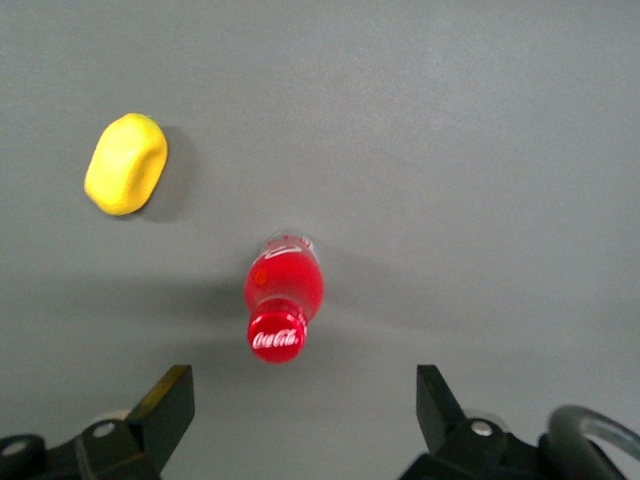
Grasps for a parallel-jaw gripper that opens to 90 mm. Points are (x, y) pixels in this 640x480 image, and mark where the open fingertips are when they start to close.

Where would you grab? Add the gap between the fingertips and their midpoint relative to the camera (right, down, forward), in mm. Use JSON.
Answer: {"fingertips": [[232, 295], [327, 301]], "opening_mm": 49, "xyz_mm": [-23, 30, 199]}

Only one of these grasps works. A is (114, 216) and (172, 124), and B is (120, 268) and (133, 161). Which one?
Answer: A

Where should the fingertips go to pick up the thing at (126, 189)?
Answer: [[88, 141], [177, 181]]

